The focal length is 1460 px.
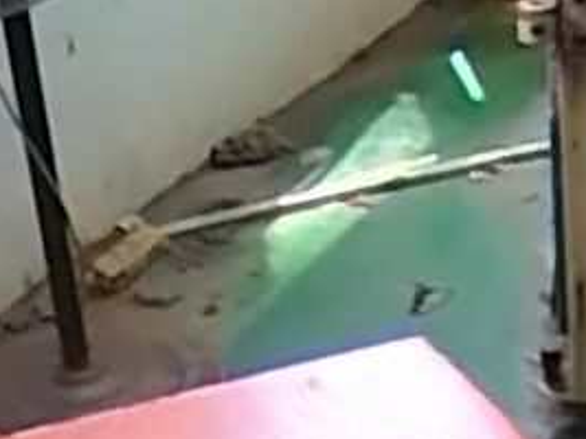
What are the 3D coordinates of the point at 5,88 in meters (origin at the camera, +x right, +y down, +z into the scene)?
(-0.376, -0.170, 1.887)

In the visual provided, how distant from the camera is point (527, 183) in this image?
2588 mm

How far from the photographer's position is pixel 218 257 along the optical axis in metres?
2.680

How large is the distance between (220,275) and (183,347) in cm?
48.0

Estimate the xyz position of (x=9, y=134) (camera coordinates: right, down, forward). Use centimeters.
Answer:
(-37.3, -11.1, 190.2)

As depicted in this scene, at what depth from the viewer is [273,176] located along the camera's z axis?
290.3 cm

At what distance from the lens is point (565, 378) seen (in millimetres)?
1910

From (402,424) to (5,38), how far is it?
1079mm

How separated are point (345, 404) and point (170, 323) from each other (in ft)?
4.354

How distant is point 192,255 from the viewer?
2.684m

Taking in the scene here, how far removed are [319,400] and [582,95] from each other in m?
0.907

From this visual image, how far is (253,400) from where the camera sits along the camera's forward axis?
3.218 feet

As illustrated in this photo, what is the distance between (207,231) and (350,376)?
1.718 meters

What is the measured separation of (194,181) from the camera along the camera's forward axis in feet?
9.792

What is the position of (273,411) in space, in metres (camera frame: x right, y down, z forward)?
(-0.013, 0.125, 0.966)

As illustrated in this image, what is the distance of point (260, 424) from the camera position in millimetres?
955

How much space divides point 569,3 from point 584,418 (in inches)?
20.15

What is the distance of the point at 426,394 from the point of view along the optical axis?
969 mm
